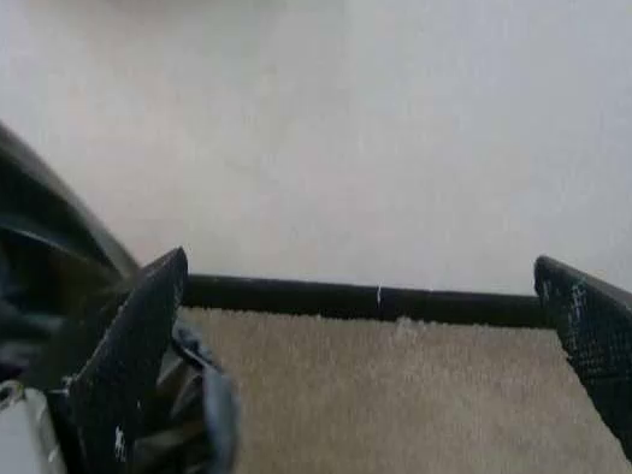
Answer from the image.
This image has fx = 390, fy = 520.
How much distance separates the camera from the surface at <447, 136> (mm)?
405 mm
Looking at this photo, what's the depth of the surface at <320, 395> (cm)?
53.8 cm
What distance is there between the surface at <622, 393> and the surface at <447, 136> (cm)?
34.3 cm
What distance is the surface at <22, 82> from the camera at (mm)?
391 mm
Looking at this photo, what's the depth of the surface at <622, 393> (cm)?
8.6 cm
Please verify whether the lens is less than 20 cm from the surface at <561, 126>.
no
